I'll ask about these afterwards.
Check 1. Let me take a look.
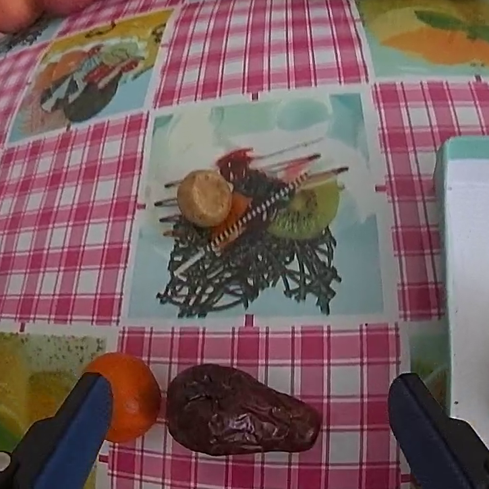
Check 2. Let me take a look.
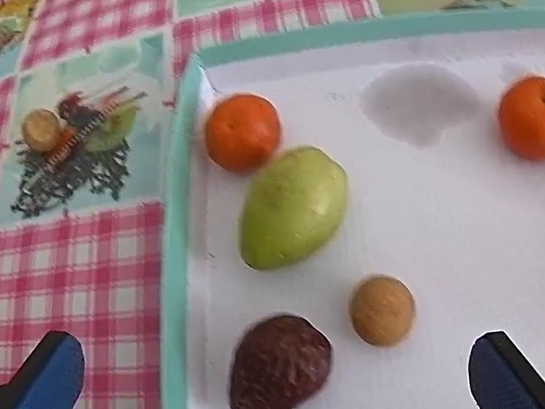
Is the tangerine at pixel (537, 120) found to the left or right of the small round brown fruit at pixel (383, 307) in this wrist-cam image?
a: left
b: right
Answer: b
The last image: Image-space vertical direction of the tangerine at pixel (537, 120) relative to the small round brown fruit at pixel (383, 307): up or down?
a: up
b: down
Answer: a
